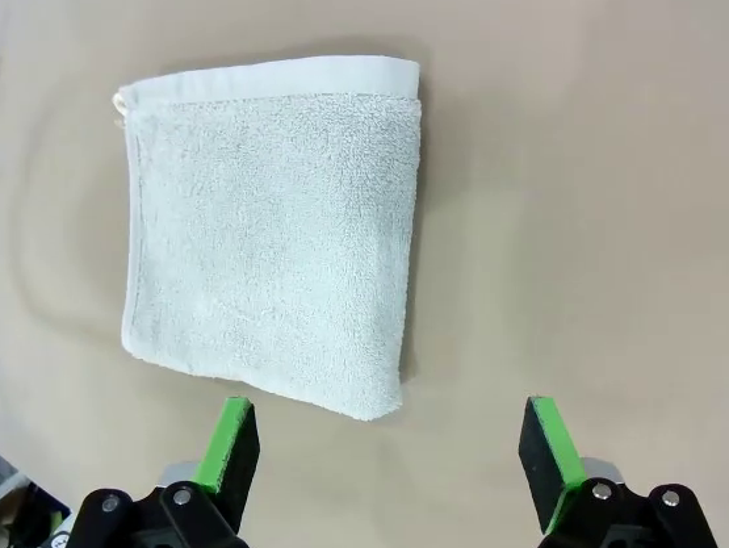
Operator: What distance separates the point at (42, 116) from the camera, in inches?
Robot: Maybe 12 in.
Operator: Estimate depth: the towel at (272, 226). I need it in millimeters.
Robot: Roughly 248 mm from the viewpoint.
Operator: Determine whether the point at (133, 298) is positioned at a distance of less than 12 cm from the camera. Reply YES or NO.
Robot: NO
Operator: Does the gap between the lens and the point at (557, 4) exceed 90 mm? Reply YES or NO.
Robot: YES
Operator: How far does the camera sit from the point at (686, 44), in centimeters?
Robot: Looks like 17 cm.
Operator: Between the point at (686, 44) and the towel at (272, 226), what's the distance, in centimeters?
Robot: Close to 23 cm.
